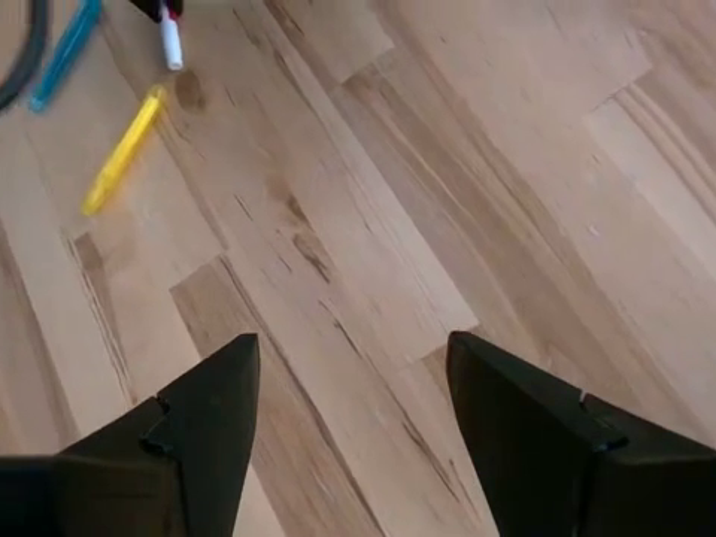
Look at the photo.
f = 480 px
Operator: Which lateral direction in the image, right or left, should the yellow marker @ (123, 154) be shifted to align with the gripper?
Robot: right
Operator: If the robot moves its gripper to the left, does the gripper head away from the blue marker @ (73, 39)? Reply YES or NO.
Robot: NO
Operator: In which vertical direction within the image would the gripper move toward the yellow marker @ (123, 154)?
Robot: up
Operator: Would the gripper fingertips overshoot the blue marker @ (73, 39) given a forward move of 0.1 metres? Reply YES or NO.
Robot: NO
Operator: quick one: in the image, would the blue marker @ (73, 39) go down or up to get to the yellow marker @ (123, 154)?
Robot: down
